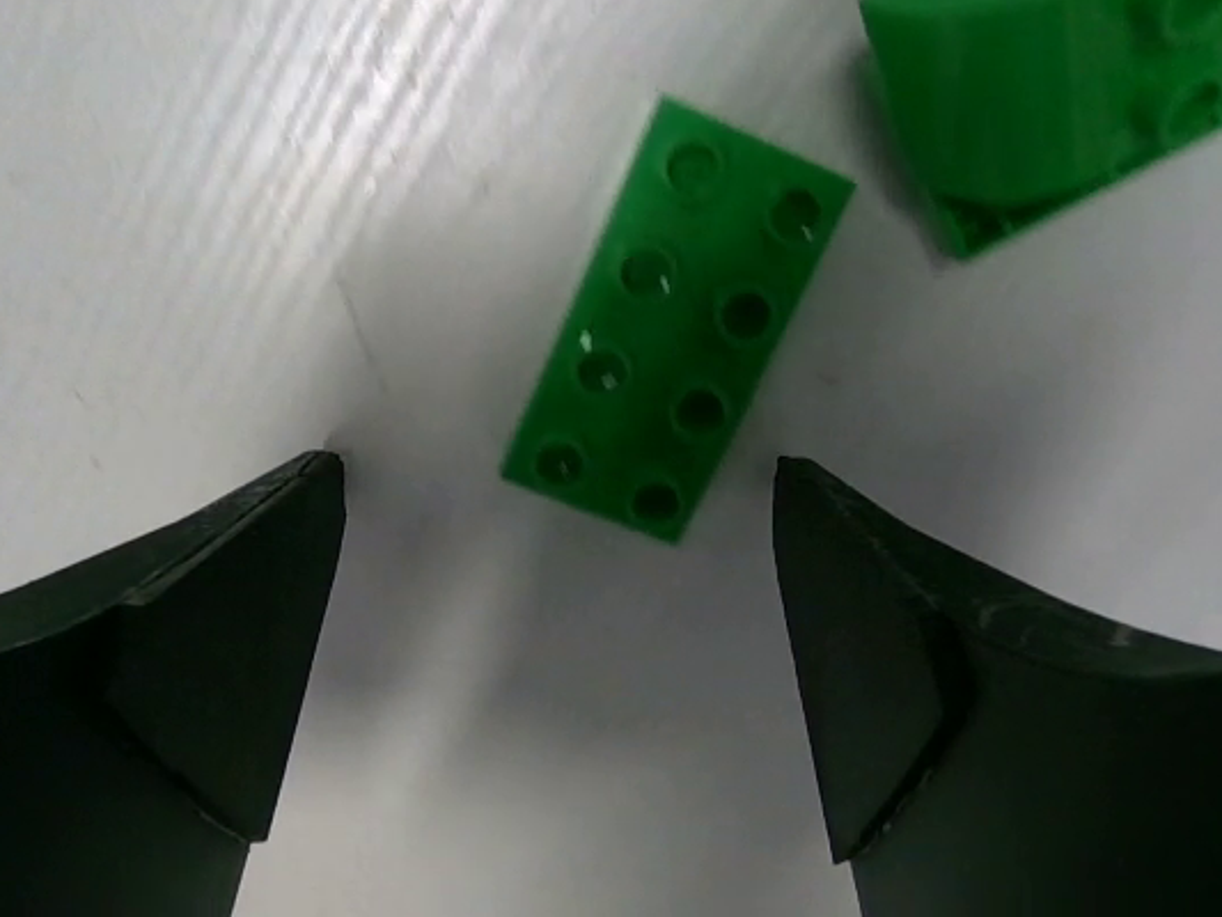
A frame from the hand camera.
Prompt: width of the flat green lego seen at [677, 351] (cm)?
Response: 3.0 cm.

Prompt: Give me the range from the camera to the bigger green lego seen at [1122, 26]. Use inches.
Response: 3.7 in.

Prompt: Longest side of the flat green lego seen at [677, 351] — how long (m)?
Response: 0.061 m.

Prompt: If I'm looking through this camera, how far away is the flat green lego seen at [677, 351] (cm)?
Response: 13.5 cm.

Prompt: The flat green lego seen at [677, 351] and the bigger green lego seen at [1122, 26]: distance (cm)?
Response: 6.8 cm.

